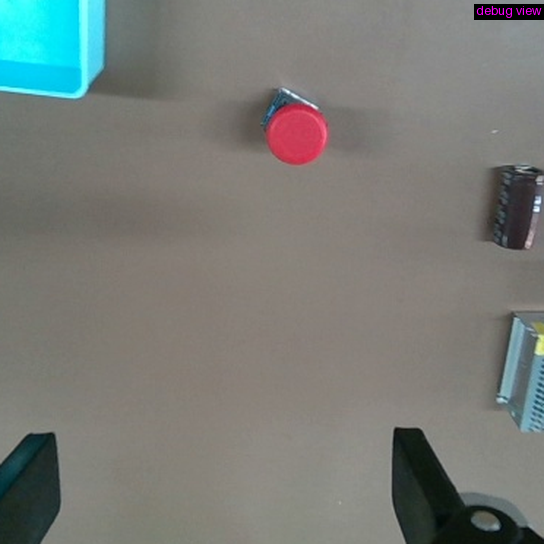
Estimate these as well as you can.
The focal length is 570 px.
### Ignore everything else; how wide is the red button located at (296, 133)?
45 mm

